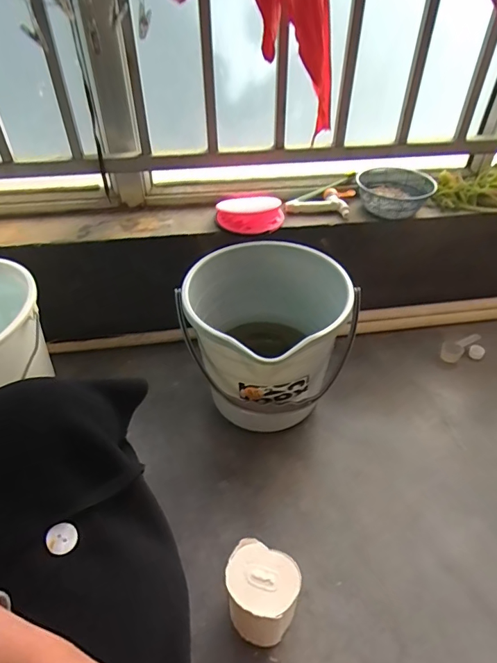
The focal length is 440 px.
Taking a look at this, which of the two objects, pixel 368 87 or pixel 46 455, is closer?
pixel 46 455

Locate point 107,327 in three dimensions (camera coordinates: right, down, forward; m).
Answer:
(-0.327, -0.009, 1.010)

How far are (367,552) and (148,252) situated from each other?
684 millimetres

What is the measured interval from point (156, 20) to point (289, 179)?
15.29 inches

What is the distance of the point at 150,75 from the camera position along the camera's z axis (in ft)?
2.899

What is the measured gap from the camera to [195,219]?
0.924 m

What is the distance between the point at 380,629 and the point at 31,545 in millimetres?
549

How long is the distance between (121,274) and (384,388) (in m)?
0.617

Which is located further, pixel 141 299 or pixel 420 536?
pixel 141 299

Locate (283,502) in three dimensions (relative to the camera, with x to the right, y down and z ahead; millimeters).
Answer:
(61, 295, 755)

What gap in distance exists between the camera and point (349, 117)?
874 millimetres

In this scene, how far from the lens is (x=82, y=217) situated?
3.013 feet

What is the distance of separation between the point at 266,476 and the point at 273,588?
0.848ft

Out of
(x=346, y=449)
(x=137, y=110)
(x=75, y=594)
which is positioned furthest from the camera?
(x=137, y=110)

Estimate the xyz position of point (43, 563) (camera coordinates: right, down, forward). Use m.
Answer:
(-0.138, 0.157, 0.294)

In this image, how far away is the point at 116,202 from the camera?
3.132 feet

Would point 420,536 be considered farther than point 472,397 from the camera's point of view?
No

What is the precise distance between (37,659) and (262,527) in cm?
57.9

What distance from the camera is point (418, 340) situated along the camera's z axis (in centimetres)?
104.9

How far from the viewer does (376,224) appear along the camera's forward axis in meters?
0.931

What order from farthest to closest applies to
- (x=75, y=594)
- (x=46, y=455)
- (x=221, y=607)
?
1. (x=221, y=607)
2. (x=46, y=455)
3. (x=75, y=594)

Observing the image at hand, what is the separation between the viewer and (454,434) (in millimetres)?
866

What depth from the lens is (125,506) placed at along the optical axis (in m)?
0.340
